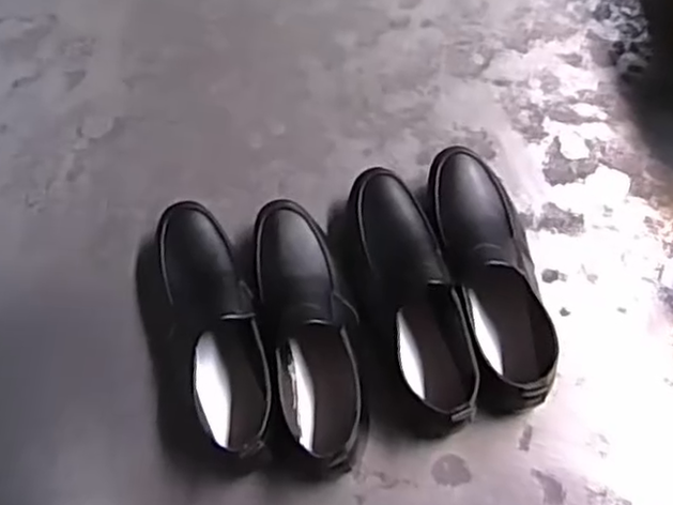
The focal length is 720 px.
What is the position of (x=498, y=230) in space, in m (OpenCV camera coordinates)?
(0.171, -0.023, 0.758)

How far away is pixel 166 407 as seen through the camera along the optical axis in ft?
2.369

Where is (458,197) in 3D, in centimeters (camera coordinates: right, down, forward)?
(13.4, -6.0, 78.6)

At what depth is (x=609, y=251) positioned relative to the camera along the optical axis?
802mm

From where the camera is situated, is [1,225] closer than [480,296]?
No

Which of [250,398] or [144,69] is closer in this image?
[250,398]

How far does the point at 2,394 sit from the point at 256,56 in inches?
19.82

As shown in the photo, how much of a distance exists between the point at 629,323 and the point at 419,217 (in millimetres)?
251

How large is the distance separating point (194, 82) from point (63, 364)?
38.0 centimetres

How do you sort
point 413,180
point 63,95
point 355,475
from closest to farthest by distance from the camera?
point 355,475
point 413,180
point 63,95

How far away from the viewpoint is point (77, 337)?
0.779 m

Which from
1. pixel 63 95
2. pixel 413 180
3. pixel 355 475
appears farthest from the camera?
pixel 63 95

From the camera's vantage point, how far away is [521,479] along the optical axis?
702 mm

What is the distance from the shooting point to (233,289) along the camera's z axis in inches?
28.79

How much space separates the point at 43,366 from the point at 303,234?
311mm

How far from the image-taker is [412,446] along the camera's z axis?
2.354ft

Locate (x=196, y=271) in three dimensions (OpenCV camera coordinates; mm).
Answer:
(-145, 19, 742)

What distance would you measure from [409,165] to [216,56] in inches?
11.62

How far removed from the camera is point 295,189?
84.1 centimetres

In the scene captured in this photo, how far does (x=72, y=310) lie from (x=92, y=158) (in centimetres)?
19.8

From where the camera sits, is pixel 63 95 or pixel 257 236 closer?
pixel 257 236

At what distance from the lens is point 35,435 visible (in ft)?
2.412

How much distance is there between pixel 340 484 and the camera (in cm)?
70.5
